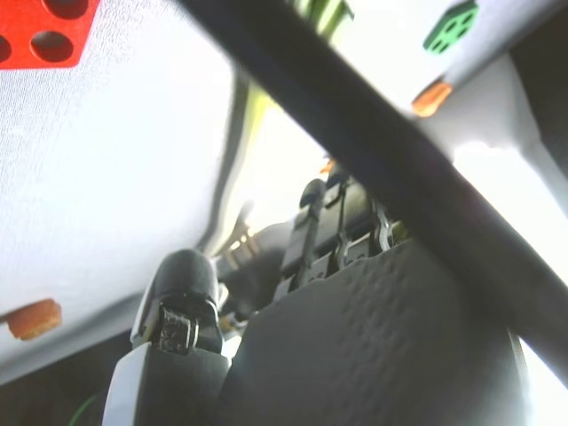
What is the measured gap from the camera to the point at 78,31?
10.0cm

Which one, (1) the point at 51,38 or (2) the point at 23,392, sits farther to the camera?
(2) the point at 23,392

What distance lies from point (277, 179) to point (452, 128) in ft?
1.006

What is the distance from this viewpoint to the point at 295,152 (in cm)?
31.9

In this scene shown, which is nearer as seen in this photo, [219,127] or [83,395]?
[219,127]

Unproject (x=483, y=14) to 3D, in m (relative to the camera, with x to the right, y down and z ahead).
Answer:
(0.173, -0.196, 0.267)

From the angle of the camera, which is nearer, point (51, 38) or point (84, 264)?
point (51, 38)

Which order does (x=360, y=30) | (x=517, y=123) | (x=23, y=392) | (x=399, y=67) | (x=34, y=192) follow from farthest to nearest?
(x=23, y=392)
(x=517, y=123)
(x=399, y=67)
(x=360, y=30)
(x=34, y=192)

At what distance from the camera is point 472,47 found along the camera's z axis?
32.3cm

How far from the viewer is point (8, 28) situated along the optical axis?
0.088 meters

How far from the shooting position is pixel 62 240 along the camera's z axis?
226 mm

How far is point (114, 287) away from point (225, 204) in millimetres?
227

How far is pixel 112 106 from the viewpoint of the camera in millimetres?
144

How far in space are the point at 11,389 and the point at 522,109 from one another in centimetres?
105.3

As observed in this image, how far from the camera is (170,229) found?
12.76 inches

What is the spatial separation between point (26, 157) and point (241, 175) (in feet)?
0.475

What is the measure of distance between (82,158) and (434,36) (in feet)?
0.924

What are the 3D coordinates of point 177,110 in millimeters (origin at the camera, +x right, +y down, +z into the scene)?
(-74, -66, 171)

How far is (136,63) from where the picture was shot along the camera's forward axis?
13.1cm

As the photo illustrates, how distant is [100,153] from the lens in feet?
0.550

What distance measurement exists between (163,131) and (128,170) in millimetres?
41

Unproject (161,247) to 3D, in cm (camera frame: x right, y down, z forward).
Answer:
(-17.3, 3.2, 35.7)

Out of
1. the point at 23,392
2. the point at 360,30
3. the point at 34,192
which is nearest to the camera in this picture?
the point at 34,192
